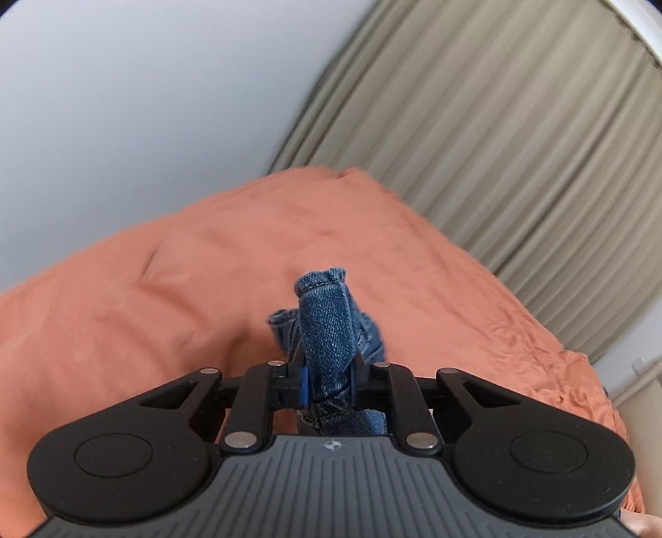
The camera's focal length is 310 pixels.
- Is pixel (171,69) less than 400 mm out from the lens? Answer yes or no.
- No
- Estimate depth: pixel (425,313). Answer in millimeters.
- 527 mm
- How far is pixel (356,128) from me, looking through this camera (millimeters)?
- 1368 mm
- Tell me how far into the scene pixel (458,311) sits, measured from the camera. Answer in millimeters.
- 634 mm
